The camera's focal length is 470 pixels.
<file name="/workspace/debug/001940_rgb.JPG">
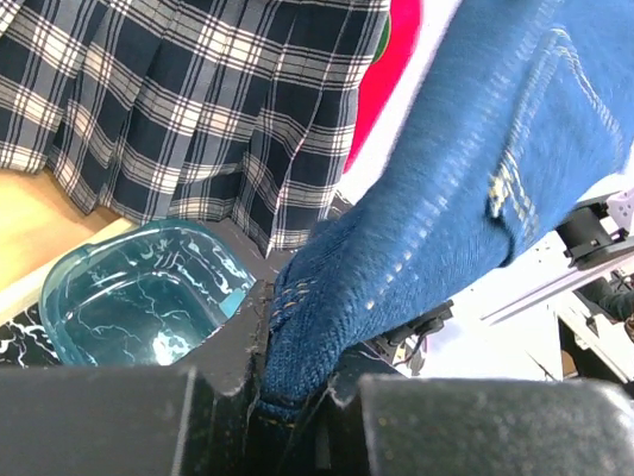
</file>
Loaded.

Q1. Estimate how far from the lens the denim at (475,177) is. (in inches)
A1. 5.2

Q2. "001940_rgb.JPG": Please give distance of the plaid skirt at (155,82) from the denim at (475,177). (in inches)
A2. 15.9

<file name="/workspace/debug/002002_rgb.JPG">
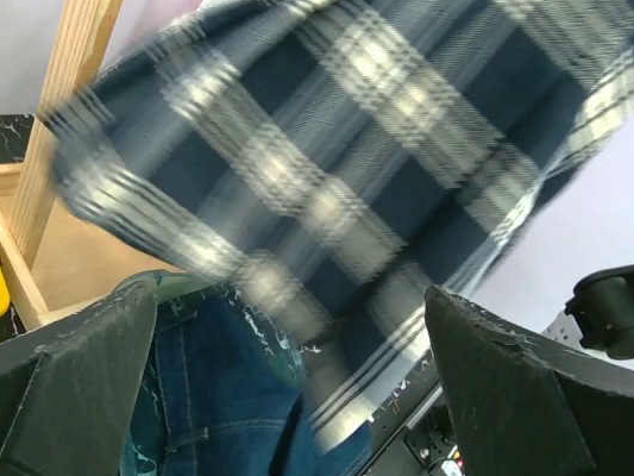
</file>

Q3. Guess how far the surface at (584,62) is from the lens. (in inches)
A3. 9.5

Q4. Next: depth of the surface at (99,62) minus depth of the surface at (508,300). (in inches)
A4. -24.7

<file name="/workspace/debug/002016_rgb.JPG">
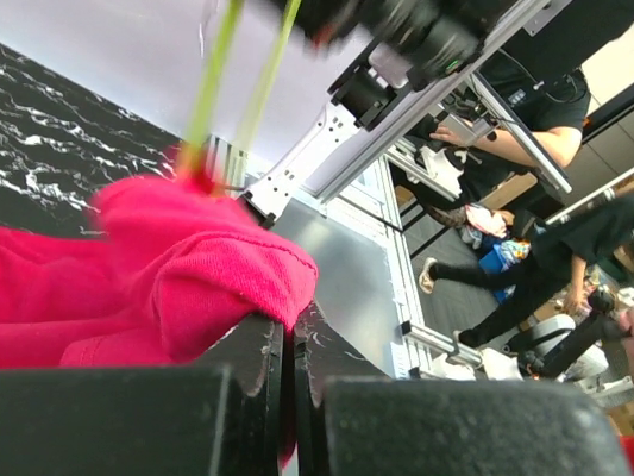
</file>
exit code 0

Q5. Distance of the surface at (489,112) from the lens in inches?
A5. 41.4

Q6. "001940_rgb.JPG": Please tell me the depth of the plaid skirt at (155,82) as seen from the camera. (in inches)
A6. 17.8

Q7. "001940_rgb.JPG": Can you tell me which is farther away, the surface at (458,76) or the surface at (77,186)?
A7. surface at (77,186)

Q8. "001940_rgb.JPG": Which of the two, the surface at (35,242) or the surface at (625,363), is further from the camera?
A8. surface at (625,363)

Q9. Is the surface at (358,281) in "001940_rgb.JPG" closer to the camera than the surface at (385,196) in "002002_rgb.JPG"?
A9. Yes

